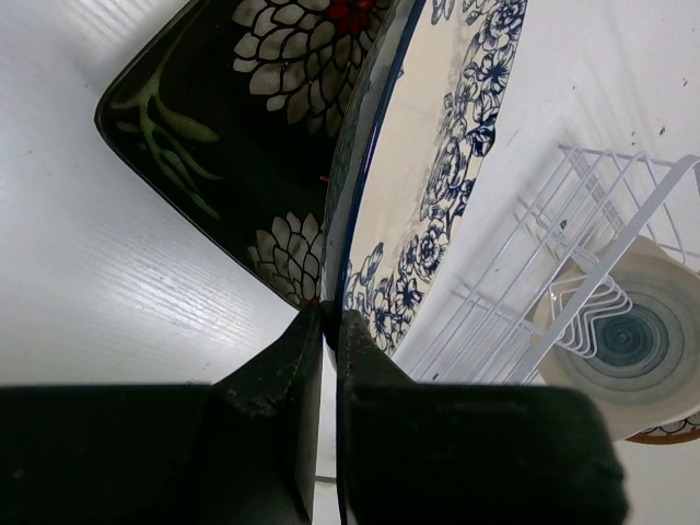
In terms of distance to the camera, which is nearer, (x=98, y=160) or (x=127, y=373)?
(x=98, y=160)

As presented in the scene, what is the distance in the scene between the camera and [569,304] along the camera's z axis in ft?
1.06

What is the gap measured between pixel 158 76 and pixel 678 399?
0.48m

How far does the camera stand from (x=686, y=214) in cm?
66.4

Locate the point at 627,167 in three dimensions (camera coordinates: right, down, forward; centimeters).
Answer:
(30.1, -10.7, 46.2)

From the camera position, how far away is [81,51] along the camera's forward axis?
0.18 metres

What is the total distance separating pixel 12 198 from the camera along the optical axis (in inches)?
7.78

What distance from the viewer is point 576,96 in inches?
14.91

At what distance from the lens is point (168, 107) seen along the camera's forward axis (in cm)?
19.7

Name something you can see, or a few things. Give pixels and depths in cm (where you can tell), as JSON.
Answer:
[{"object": "dark square plate", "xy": [219, 120], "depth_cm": 21.7}, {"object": "cream ringed plate", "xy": [645, 350], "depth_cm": 43.2}, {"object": "blue-white floral plate", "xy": [439, 164]}]

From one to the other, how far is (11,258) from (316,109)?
6.89 inches

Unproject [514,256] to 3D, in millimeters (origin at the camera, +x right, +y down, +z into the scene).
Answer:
(174, -11, 455)

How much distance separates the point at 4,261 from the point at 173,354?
11.3cm

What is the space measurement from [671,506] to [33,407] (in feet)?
3.31

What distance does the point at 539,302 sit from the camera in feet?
1.74

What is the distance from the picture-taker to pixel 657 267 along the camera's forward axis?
17.40 inches

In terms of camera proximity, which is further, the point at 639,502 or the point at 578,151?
the point at 639,502

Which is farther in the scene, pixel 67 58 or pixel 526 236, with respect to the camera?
pixel 526 236
